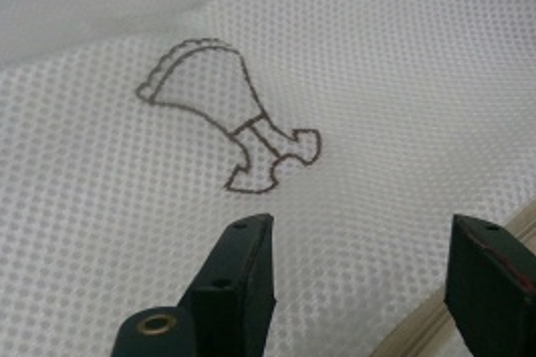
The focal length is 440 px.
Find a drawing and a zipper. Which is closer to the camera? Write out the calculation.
Drawing: pixel (230, 136), depth ≈ 17.5 cm
Zipper: pixel (418, 337), depth ≈ 13.4 cm
Comparison: 13.4 < 17.5
Closer to the camera: zipper
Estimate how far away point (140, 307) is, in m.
0.14
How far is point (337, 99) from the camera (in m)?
0.20
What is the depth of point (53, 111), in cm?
16.0
